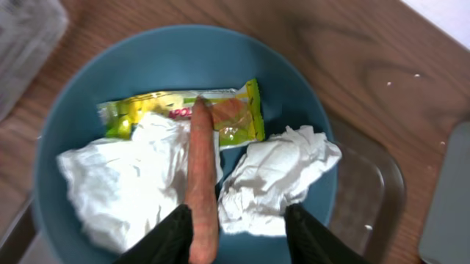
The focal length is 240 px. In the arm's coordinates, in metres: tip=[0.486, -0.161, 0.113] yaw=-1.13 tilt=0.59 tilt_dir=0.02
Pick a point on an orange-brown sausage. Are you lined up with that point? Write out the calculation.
Orange-brown sausage: pixel (200, 199)
Spot straight below the gripper: (207, 188)
Error right in the image ≈ -0.004 m
Error up in the image ≈ -0.007 m
Image right, in the arm's axes = (cos(yaw), sin(yaw)) = (cos(-1.13), sin(-1.13)) = (0.427, -0.904)
Image up, in the arm's axes = (-sin(yaw), cos(yaw)) = (0.904, 0.427)
Move = error right · image right + error up · image up = -0.004 · (0.427, -0.904) + (-0.007) · (0.904, 0.427) = (-0.008, 0.001) m
New position = tip + move = (0.486, -0.161) + (-0.008, 0.001) = (0.478, -0.160) m
Distance to move = √((-0.008)² + 0.001²) = 0.008 m
Lined up (within 0.02 m)? 0.008 < 0.02, so yes
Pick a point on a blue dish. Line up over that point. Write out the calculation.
Blue dish: pixel (178, 57)
Spot straight below the gripper: (207, 188)
Error right in the image ≈ -0.022 m
Error up in the image ≈ 0.099 m
Image right, in the arm's axes = (cos(yaw), sin(yaw)) = (cos(-1.13), sin(-1.13)) = (0.427, -0.904)
Image up, in the arm's axes = (-sin(yaw), cos(yaw)) = (0.904, 0.427)
Move = error right · image right + error up · image up = -0.022 · (0.427, -0.904) + 0.099 · (0.904, 0.427) = (0.080, 0.062) m
New position = tip + move = (0.486, -0.161) + (0.080, 0.062) = (0.566, -0.099) m
Distance to move = √(0.080² + 0.062²) = 0.101 m
Lined up already (within 0.02 m)? 0.101 ≥ 0.02, so no
